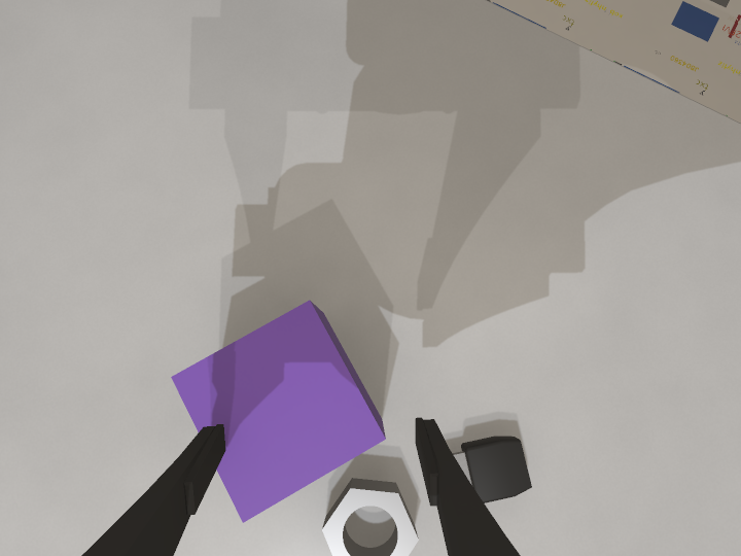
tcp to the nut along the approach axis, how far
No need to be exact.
2 cm
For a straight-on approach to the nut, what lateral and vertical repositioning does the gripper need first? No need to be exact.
1 cm to the right; 3 cm down
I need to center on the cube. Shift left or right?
Left
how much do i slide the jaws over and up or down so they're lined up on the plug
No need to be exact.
5 cm to the right; 3 cm down
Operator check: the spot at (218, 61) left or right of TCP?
Left
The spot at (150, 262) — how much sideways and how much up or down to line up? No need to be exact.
6 cm to the left; 4 cm up
